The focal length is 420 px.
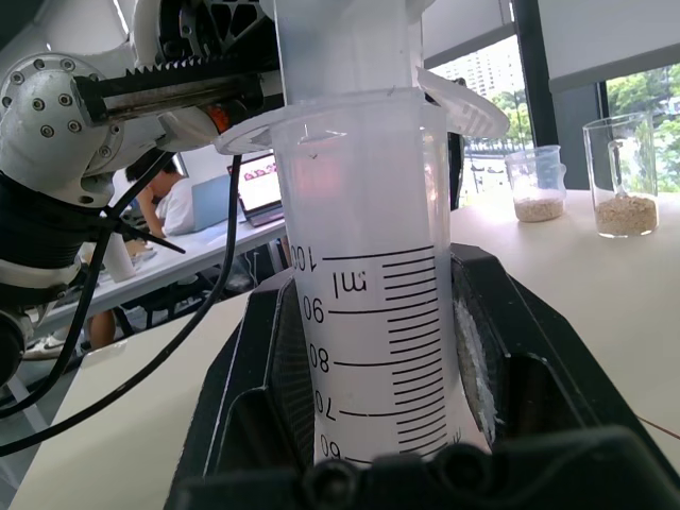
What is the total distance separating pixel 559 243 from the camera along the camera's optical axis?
0.484 m

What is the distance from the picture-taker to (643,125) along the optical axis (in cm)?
40.1

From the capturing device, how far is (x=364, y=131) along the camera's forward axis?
0.073 metres

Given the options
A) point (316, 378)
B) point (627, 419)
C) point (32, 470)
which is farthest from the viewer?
point (32, 470)

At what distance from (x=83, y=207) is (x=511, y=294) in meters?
0.207

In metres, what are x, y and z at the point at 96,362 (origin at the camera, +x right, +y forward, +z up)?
(-0.301, 0.525, -0.137)

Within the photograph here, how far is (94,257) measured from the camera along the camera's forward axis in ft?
0.742

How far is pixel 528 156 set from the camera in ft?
1.796

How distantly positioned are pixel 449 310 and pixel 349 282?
2.1 cm

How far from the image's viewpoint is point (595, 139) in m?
0.424

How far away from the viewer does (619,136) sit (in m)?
0.410

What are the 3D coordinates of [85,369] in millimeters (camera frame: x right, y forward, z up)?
(-308, 514, -142)

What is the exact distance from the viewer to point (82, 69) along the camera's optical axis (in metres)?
0.177

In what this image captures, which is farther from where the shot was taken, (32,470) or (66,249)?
(32,470)

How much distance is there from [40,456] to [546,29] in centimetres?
99.4

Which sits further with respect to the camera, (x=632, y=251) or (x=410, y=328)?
(x=632, y=251)
